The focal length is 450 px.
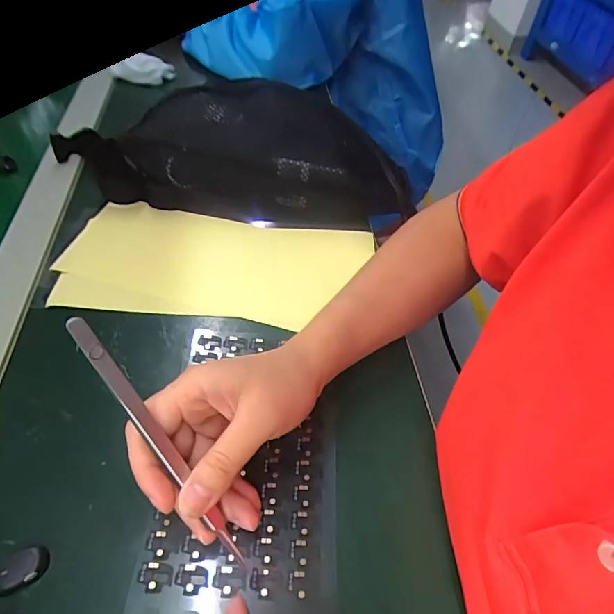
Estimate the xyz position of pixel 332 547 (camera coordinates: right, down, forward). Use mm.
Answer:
(15, 139, 259)

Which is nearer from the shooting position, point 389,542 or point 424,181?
point 389,542

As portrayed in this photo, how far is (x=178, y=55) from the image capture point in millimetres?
715

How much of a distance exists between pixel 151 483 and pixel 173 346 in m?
0.133

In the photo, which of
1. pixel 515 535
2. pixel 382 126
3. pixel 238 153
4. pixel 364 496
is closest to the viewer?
pixel 515 535

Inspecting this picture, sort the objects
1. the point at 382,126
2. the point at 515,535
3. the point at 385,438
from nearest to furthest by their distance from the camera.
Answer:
the point at 515,535, the point at 385,438, the point at 382,126

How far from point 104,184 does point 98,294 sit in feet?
0.457

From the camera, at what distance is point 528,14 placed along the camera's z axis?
227.3cm

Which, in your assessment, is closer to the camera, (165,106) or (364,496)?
(364,496)

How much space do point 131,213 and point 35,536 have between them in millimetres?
295

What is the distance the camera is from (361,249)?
44.7 centimetres

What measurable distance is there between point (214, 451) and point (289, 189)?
10.93 inches

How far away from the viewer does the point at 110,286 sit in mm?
383

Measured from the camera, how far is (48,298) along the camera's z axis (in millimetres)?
367

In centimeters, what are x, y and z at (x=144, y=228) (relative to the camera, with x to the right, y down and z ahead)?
(-15.7, -7.6, 43.1)

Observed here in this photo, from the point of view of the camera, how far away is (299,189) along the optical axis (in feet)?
1.424

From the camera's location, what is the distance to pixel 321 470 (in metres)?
0.290

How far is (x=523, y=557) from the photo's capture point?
0.181 m

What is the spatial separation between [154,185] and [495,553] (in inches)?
16.19

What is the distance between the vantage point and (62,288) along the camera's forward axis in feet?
1.223

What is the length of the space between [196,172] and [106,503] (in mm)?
302

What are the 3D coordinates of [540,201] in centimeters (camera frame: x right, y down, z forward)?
(12.6, -5.7, 24.1)

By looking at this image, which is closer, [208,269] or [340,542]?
[340,542]
